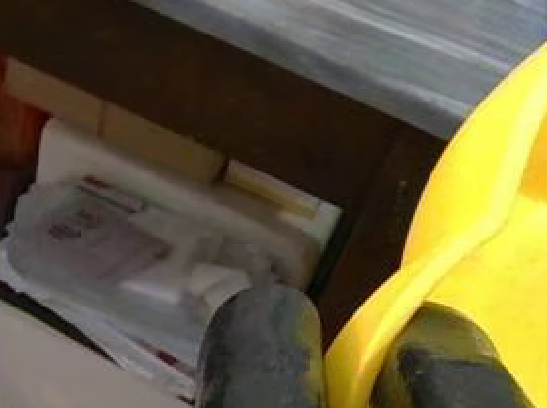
Please identify which of pixel (125, 371) and pixel (123, 140) is nearest the camera.
=> pixel (125, 371)
Please identify which of pixel (271, 205) and pixel (461, 30) is nearest the camera.
=> pixel (461, 30)
Checking: how far is pixel (115, 162) from my camera right now? Report lengths in cm.
=> 102.2
What's the length of the vector from pixel (178, 164) to pixel (261, 198)? Report lengths in cm.
=> 11.3
